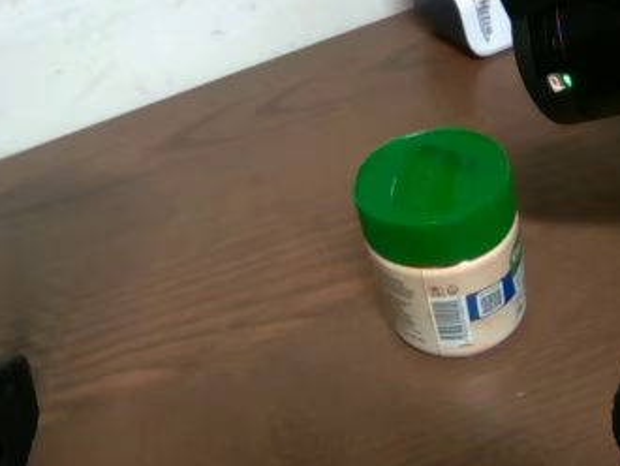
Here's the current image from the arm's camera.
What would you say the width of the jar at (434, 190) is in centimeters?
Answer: 6.2 cm
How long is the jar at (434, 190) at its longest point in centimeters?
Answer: 10.0 cm
